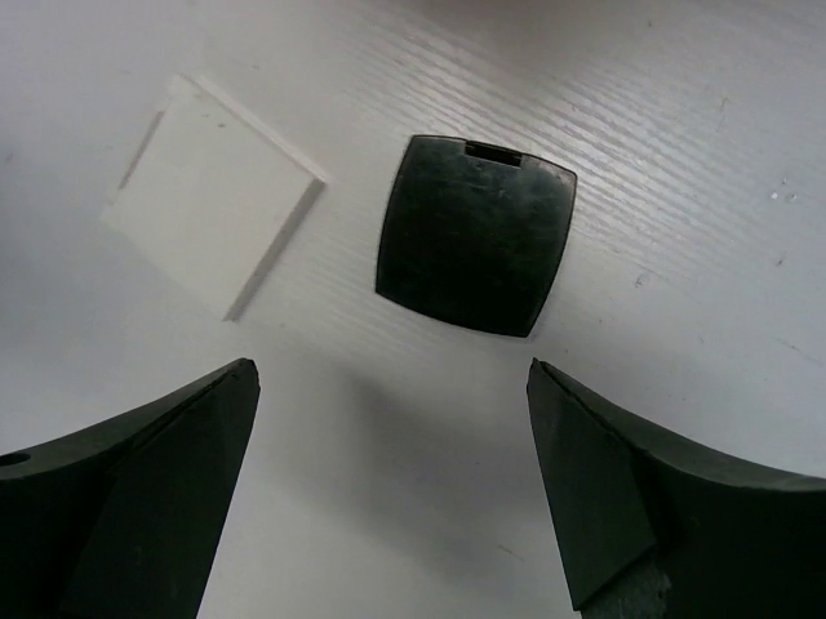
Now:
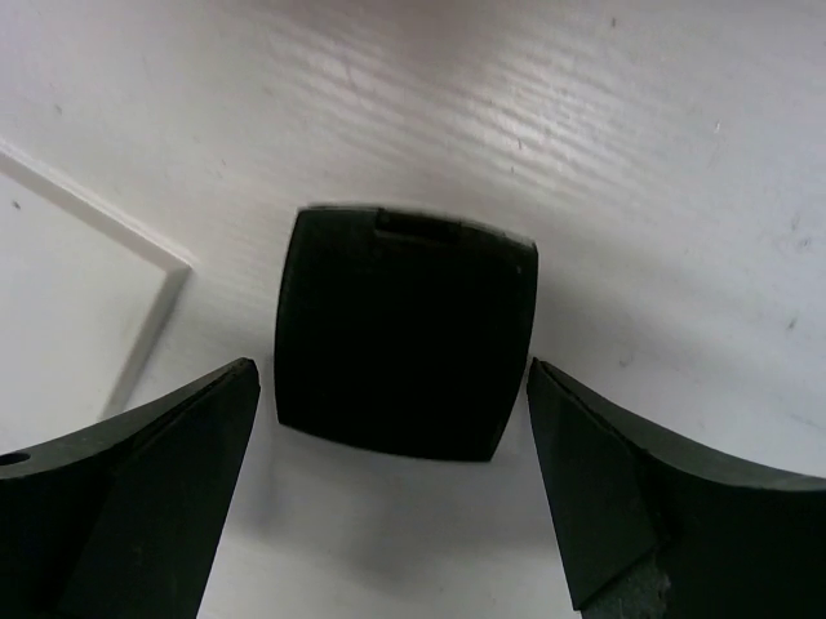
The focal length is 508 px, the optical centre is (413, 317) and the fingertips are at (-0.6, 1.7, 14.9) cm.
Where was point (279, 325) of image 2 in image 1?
[386, 217]
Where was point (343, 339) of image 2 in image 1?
[430, 231]
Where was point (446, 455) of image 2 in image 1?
[493, 328]
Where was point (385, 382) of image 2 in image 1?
[456, 266]
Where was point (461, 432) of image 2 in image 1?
[506, 311]
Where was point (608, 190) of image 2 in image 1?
[637, 145]
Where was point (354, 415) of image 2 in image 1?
[430, 292]
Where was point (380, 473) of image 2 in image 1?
[446, 336]
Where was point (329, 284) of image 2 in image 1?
[426, 189]
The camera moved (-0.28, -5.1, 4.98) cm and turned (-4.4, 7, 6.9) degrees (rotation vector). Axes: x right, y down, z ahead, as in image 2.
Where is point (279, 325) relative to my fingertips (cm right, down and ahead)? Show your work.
Same point in image 1: (386, 217)
Lens distortion: small
Corrected for the turn = (386, 217) rotated by (4.4, -7, -6.9) degrees = (307, 182)
Disparity in y = 182 − 325 = -143 px
Pixels from centre = 182 − 317 = -135 px
Depth = (focal length × move down − pixels from centre × move ahead) ÷ disparity = (508 × (-5.1) − (-135) × 4.98) ÷ (-143) = (-2590.8 − (-672.3)) ÷ (-143) = -1918.5 ÷ (-143) = 13.4 cm
Right of the camera = (x − centre x) × depth ÷ focal length = (279 − 413) × 13.4 ÷ 508 = -3.5 cm
Down from the camera = (y − centre y) × depth ÷ focal length = (325 − 317) × 13.4 ÷ 508 = 0.2 cm
From the fingertips = (right, down, depth) − fingertips = (-3.5, 0.2, 13.4) − (-0.6, 1.7, 14.9) = (-2.9, -1.5, -1.5) cm
Would closing now pinch that exact spot? no
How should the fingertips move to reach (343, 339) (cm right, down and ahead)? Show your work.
Same point in image 1: (430, 231)
Lens distortion: small
Corrected for the turn = (430, 231) rotated by (4.4, -7, -6.9) degrees = (355, 192)
Disparity in y = 192 − 339 = -147 px
Pixels from centre = 192 − 317 = -125 px
Depth = (focal length × move down − pixels from centre × move ahead) ÷ disparity = (508 × (-5.1) − (-125) × 4.98) ÷ (-147) = (-2590.8 − (-622.5)) ÷ (-147) = -1968.3 ÷ (-147) = 13.4 cm
Right of the camera = (x − centre x) × depth ÷ focal length = (343 − 413) × 13.4 ÷ 508 = -1.8 cm
Down from the camera = (y − centre y) × depth ÷ focal length = (339 − 317) × 13.4 ÷ 508 = 0.6 cm
From the fingertips = (right, down, depth) − fingertips = (-1.8, 0.6, 13.4) − (-0.6, 1.7, 14.9) = (-1.2, -1.1, -1.5) cm
Would closing now pinch that exact spot? no
